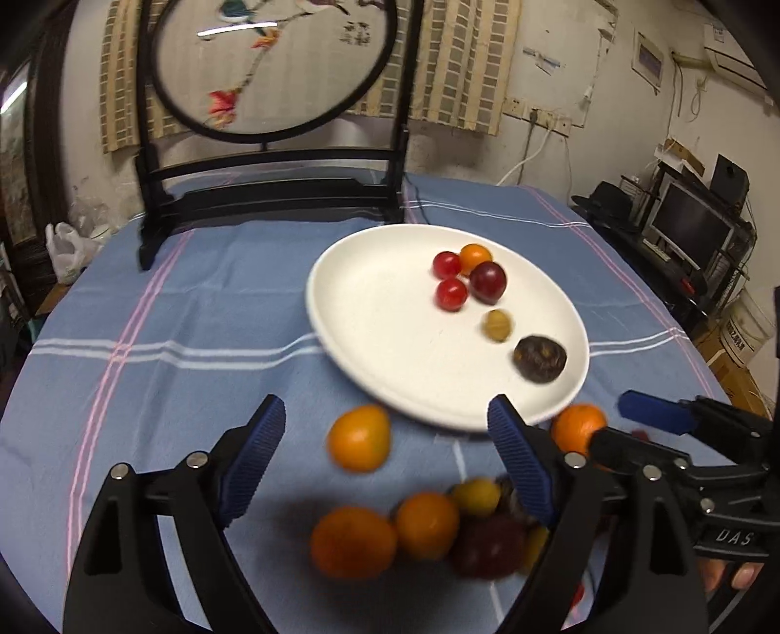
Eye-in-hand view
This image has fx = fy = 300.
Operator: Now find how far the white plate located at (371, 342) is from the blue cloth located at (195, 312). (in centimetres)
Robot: Just about 16.8cm.
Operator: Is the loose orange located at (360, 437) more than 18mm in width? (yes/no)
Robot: yes
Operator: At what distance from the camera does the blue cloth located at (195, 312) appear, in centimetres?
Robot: The depth is 24.0cm.
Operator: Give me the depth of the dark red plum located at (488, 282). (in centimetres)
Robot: 27.0cm or so.
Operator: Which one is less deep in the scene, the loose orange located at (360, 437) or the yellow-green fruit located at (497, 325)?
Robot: I'd say the loose orange.
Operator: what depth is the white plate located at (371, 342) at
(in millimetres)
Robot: Maybe 234mm.
